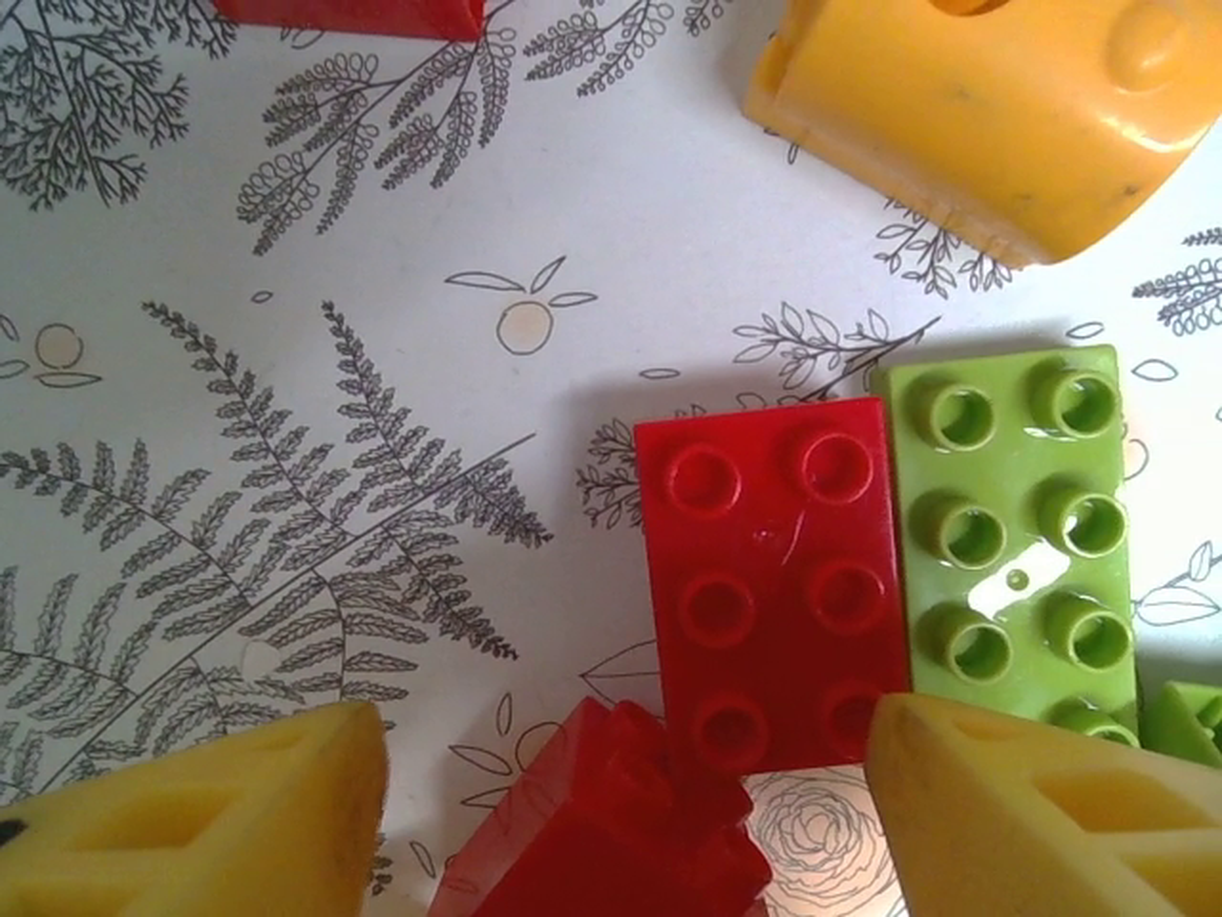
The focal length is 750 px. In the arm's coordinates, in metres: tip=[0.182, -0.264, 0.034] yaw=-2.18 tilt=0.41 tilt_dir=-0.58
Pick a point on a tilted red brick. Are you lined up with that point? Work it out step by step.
Tilted red brick: at (602, 822)
Where the gripper would land: (632, 695)
Gap right in the picture ~ -0.003 m
Gap up in the picture ~ -0.007 m
Picture right, in the arm's axes = (cos(yaw), sin(yaw)) = (cos(-2.18), sin(-2.18)) = (-0.572, -0.820)
Picture up, in the arm's axes = (-sin(yaw), cos(yaw)) = (0.820, -0.572)
Move = gap right * picture right + gap up * picture up = -0.003 * (-0.572, -0.820) + (-0.007) * (0.820, -0.572) = (-0.004, 0.006) m
Goal = tip + move = (0.182, -0.264) + (-0.004, 0.006) = (0.178, -0.258) m
Distance to move = sqrt((-0.004)**2 + 0.006**2) = 0.007 m
Lined up (within 0.02 m)? 0.007 < 0.02, so yes
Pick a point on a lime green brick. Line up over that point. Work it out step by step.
Lime green brick: at (1012, 535)
Where the gripper would land: (632, 695)
Gap right in the picture ~ 0.054 m
Gap up in the picture ~ 0.023 m
Picture right, in the arm's axes = (cos(yaw), sin(yaw)) = (cos(-2.18), sin(-2.18)) = (-0.572, -0.820)
Picture up, in the arm's axes = (-sin(yaw), cos(yaw)) = (0.820, -0.572)
Move = gap right * picture right + gap up * picture up = 0.054 * (-0.572, -0.820) + 0.023 * (0.820, -0.572) = (-0.012, -0.057) m
Goal = tip + move = (0.182, -0.264) + (-0.012, -0.057) = (0.170, -0.321) m
Distance to move = sqrt((-0.012)**2 + (-0.057)**2) = 0.058 m
Lined up already (within 0.02 m)? 0.058 >= 0.02, so no
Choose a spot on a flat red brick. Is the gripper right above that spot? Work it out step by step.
Flat red brick: at (774, 574)
Where the gripper would land: (632, 695)
Gap right in the picture ~ 0.018 m
Gap up in the picture ~ 0.019 m
Picture right, in the arm's axes = (cos(yaw), sin(yaw)) = (cos(-2.18), sin(-2.18)) = (-0.572, -0.820)
Picture up, in the arm's axes = (-sin(yaw), cos(yaw)) = (0.820, -0.572)
Move = gap right * picture right + gap up * picture up = 0.018 * (-0.572, -0.820) + 0.019 * (0.820, -0.572) = (0.005, -0.026) m
Goal = tip + move = (0.182, -0.264) + (0.005, -0.026) = (0.187, -0.290) m
Distance to move = sqrt(0.005**2 + (-0.026)**2) = 0.026 m
Lined up (within 0.02 m)? 0.026 >= 0.02, so no
